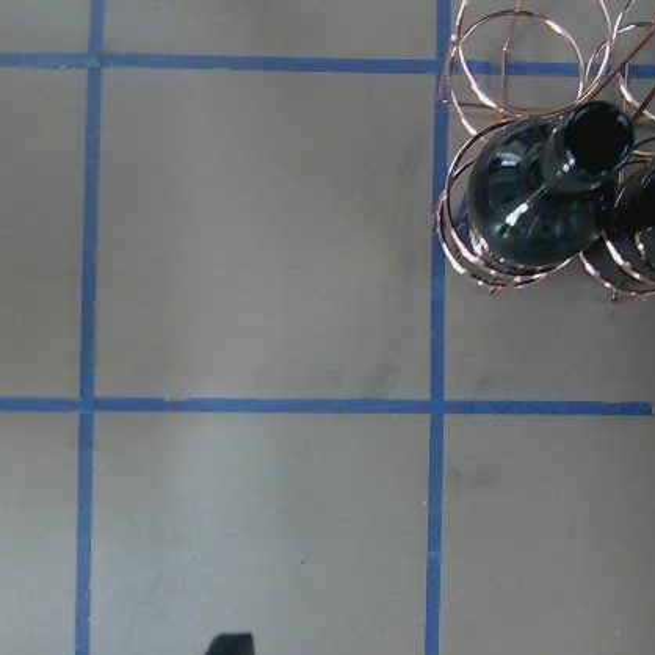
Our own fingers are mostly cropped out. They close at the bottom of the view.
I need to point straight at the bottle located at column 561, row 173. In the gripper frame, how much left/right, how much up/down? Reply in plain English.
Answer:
The gripper should go 0.042 metres right and 0.124 metres up.
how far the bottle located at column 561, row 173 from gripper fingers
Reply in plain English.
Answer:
0.180 metres.
